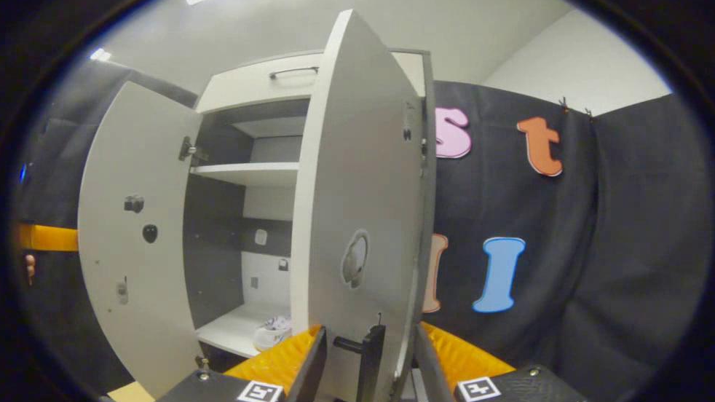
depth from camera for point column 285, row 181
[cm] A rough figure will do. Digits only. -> 55
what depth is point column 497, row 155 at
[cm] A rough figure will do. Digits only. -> 66
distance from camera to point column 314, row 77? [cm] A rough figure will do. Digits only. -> 39
